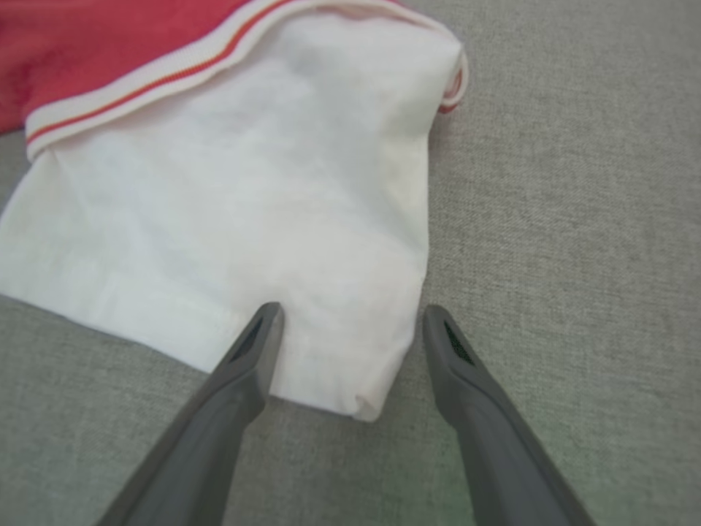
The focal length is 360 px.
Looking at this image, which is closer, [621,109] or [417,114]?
[417,114]

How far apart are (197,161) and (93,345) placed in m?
0.062

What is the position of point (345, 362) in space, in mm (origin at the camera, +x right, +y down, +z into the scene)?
(-1, 26, 94)

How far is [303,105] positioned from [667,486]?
0.446 ft

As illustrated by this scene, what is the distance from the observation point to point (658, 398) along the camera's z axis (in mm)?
92

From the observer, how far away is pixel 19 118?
0.135 metres

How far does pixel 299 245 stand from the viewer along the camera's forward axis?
102 millimetres

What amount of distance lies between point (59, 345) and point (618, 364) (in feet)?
0.529

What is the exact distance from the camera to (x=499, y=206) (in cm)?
11.6

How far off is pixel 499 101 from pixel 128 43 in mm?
128

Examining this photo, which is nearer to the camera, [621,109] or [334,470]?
[334,470]

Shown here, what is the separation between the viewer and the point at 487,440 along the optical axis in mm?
66

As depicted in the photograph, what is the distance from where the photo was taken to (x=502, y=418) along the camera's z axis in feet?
0.220

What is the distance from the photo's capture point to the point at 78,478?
0.093m

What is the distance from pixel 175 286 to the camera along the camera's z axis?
100 millimetres

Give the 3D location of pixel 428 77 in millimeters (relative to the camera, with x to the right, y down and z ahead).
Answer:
(19, -46, 87)

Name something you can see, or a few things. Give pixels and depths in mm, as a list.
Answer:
- white sleeve (240,197): 105 mm
